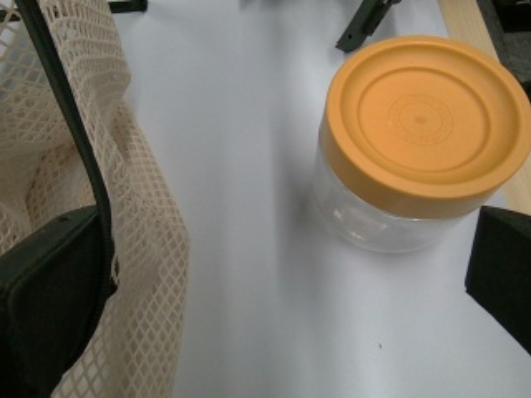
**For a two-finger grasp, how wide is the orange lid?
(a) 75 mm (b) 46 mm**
(a) 75 mm

